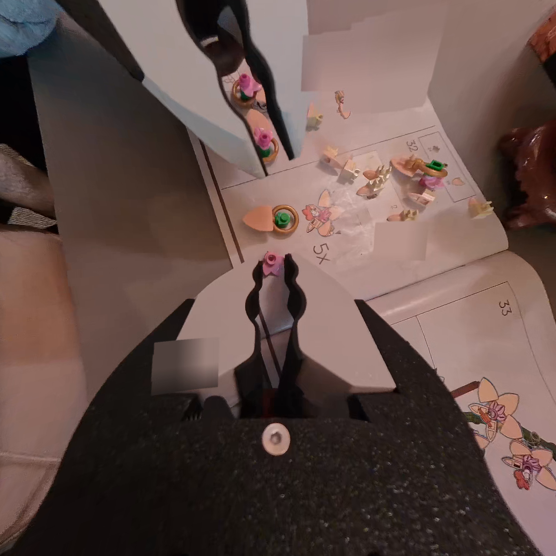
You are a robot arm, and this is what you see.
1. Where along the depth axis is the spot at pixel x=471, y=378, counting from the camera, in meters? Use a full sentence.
The range from the camera to the spot at pixel x=471, y=378 is 0.139 m.
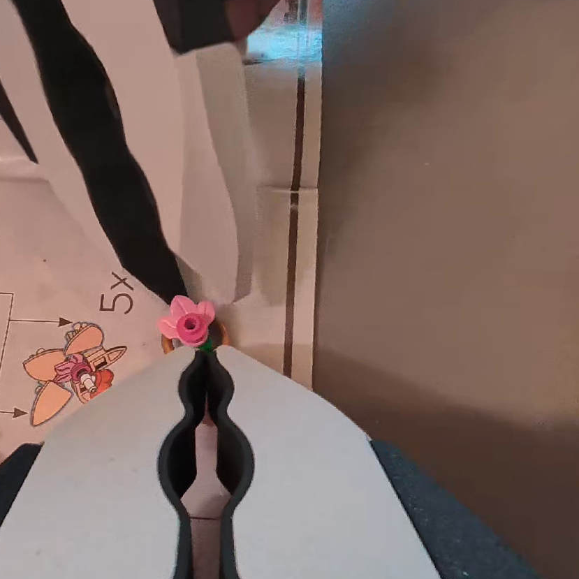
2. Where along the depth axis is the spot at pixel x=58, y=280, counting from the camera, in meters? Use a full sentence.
The range from the camera to the spot at pixel x=58, y=280 is 0.163 m.
